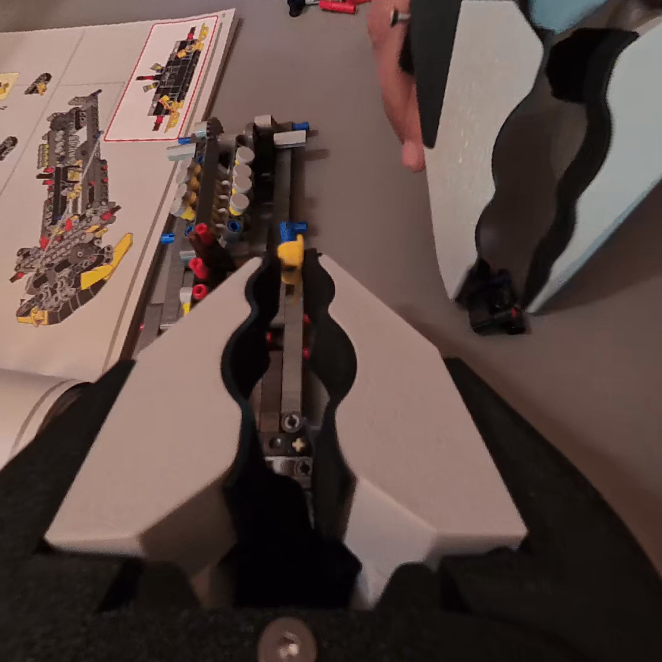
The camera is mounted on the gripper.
nearest pick (point (432, 458), point (329, 209)): Point (432, 458).
nearest pick (point (233, 158), point (306, 105)): Point (233, 158).
nearest pick (point (431, 475), point (370, 190)): Point (431, 475).
range to point (395, 220): 0.224 m.
d(point (306, 105), point (329, 209)): 0.075 m.
line length point (432, 458) to point (431, 475): 0.003 m.
